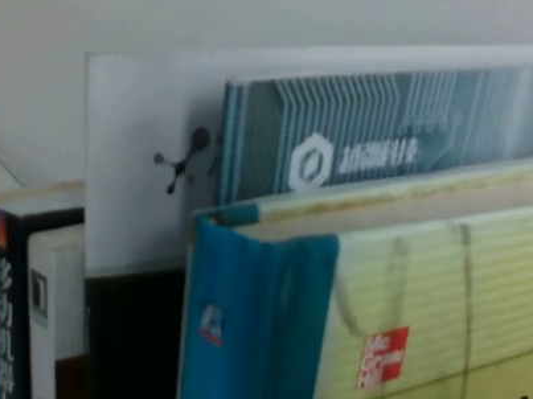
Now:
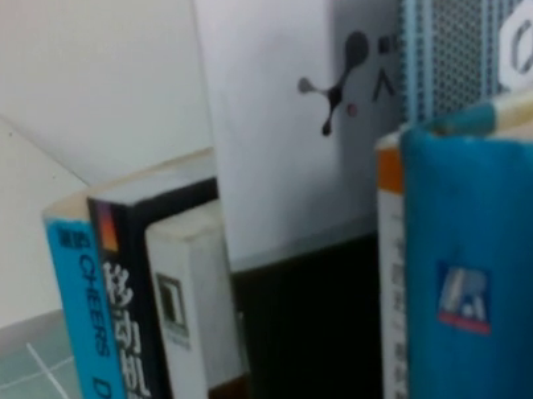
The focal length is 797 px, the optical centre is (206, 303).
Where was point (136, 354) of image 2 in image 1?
[8, 327]
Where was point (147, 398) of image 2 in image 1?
[11, 362]
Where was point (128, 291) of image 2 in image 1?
[9, 279]
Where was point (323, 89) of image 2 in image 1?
[172, 162]
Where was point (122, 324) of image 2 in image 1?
[0, 303]
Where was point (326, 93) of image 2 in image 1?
[173, 165]
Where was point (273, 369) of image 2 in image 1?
[107, 354]
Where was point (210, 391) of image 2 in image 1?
[57, 362]
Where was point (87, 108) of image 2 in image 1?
[19, 102]
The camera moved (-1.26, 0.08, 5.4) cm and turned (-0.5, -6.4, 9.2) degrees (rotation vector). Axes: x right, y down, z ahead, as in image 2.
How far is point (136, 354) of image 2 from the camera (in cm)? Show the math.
Same point in image 1: (8, 327)
Lens distortion: small
Without the rotation = (8, 327) rotated by (0.5, 6.4, -9.2) degrees = (106, 343)
Shift in x = 106 - 136 = -30 px
Pixels from centre = 106 - 206 = -100 px
Depth = (focal length · move right - pixels from centre · move ahead) / shift = (797 · (-1.26) - (-100) · 5.4) / (-30) = (-1004.22 - (-540)) / (-30) = -464.22 / (-30) = 15.5 cm
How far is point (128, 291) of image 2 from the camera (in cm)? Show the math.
Same point in image 1: (9, 279)
Lens distortion: small
Without the rotation = (9, 279) rotated by (0.5, 6.4, -9.2) degrees = (99, 297)
Shift in x = 99 - 128 = -29 px
Pixels from centre = 99 - 206 = -107 px
Depth = (focal length · move right - pixels from centre · move ahead) / shift = (797 · (-1.26) - (-107) · 5.4) / (-29) = (-1004.22 - (-577.8)) / (-29) = -426.42 / (-29) = 14.7 cm
